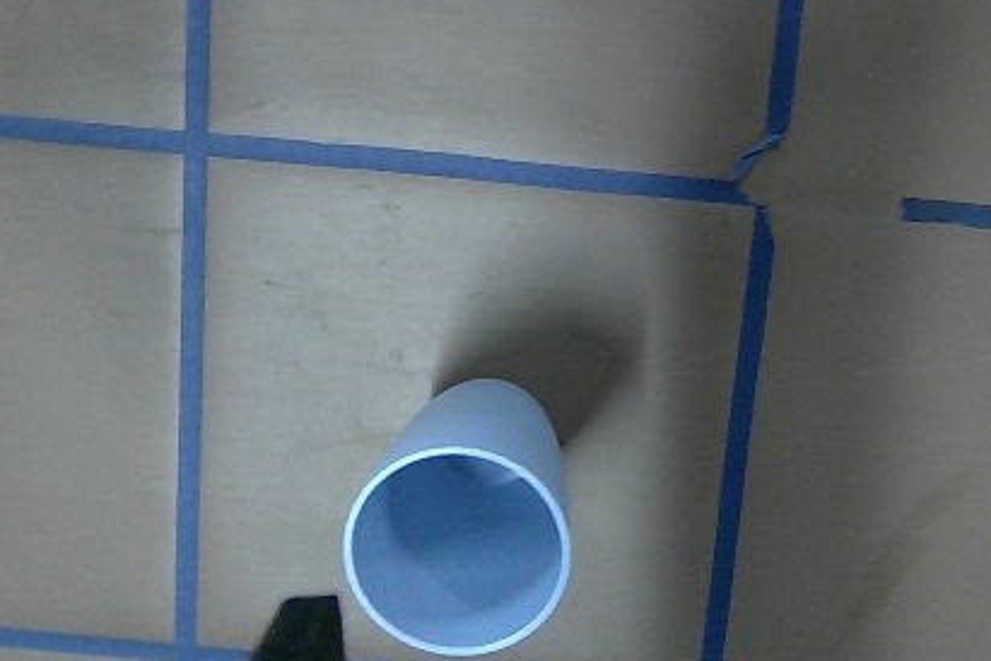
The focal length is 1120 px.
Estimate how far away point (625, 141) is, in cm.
46.1
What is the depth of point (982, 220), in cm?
46.7
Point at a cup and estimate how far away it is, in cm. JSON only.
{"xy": [456, 548], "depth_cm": 44.8}
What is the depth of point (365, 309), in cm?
47.6
